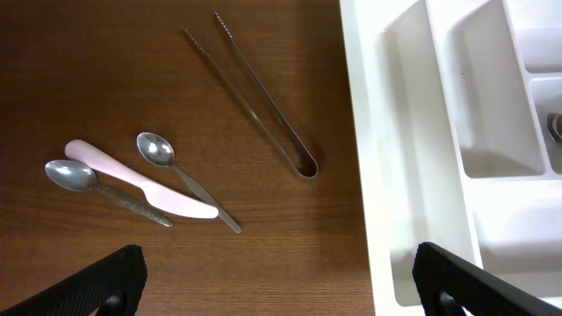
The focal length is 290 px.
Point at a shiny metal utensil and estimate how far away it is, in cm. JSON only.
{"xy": [307, 175], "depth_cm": 29.9}
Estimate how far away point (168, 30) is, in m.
0.334
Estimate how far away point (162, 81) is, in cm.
31.9
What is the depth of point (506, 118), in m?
0.291
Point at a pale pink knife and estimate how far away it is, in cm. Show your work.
Pixel: (164, 198)
Edge pixels: (66, 147), (207, 218)
Size in pixels = √((207 − 66)² + (218 − 147)²) = 158 px
Real size ≈ 16.7 cm
Distance = focal length × real size ÷ size in pixels = 290 × 16.7 ÷ 158 = 30.7 cm
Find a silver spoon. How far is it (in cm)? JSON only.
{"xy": [68, 172], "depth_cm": 27.5}
